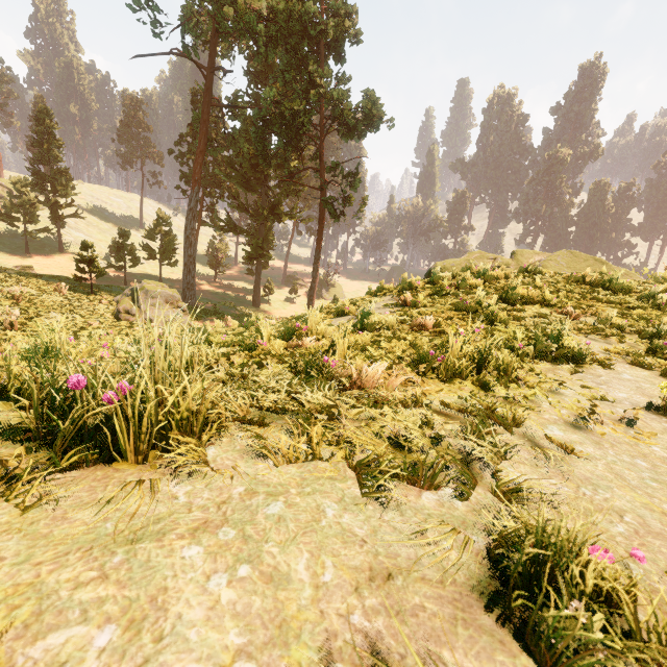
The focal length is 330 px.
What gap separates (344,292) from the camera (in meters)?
70.1

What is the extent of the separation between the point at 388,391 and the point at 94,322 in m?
18.1

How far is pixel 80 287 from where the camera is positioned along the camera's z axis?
24.5 metres

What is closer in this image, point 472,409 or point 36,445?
point 36,445

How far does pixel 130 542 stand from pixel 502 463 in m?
1.46

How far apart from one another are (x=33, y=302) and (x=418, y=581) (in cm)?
2047

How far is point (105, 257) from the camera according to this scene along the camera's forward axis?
48.7m

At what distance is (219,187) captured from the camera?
43.6 meters

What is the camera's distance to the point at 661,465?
1841 mm

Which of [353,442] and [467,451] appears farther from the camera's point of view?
[467,451]

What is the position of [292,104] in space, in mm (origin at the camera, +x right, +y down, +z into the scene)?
(-2903, -16130, 23516)

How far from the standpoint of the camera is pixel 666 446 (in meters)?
2.12

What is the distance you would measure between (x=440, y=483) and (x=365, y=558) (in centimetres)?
56

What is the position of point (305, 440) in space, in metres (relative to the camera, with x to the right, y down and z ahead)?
(-0.12, 0.48, 1.50)

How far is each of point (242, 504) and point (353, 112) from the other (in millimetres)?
29510

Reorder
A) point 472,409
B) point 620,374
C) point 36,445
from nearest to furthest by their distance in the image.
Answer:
point 36,445
point 472,409
point 620,374

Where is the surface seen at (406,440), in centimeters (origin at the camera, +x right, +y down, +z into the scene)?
(34, 50, 156)

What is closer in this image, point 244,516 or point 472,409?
point 244,516

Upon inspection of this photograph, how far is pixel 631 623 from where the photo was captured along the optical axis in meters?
0.69

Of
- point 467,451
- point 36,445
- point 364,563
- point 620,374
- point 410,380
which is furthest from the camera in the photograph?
point 620,374

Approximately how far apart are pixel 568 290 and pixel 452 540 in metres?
8.68

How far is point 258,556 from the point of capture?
0.79 meters

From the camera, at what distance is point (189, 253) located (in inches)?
1219
